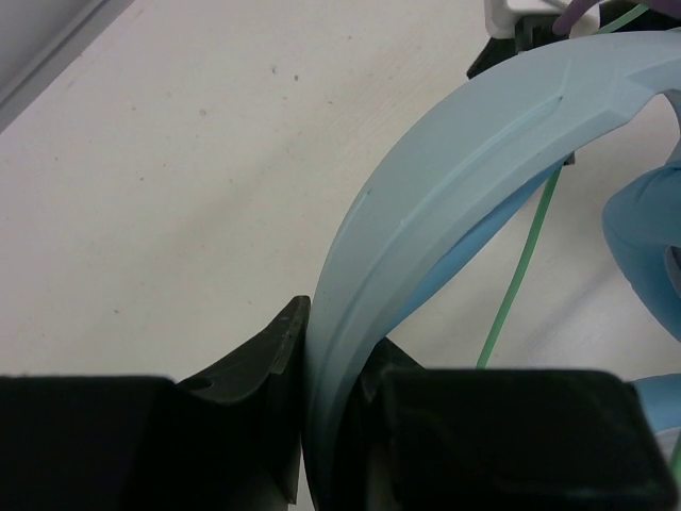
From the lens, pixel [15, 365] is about 17.8in away.
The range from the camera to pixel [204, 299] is 17.0in.
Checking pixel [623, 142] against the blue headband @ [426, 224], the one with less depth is the blue headband @ [426, 224].
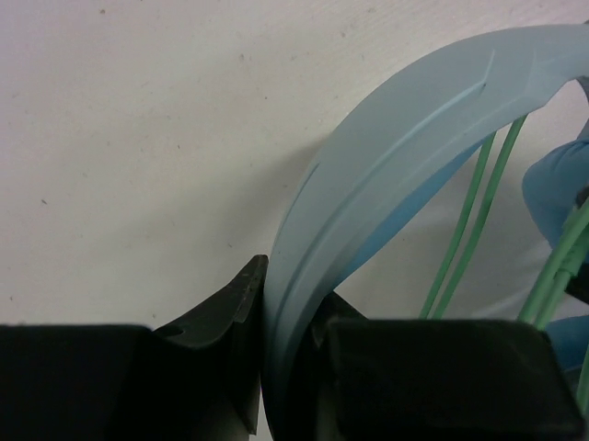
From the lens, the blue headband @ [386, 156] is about 3.0in away.
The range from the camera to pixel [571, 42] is 3.0in.
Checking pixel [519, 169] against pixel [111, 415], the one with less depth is pixel [111, 415].
